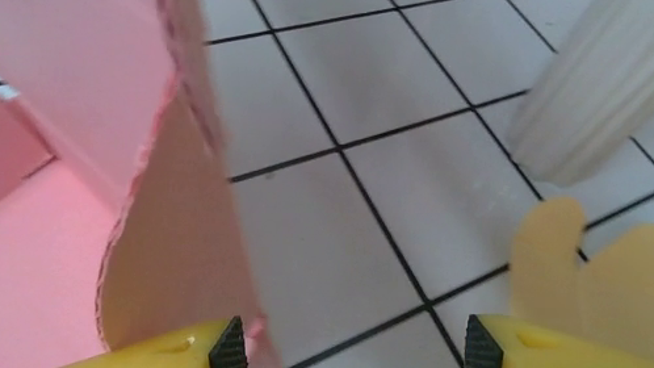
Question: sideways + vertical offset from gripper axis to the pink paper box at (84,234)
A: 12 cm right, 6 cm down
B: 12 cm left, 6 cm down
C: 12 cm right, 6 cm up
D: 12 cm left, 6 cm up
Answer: B

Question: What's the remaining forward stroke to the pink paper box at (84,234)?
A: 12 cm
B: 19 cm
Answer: A

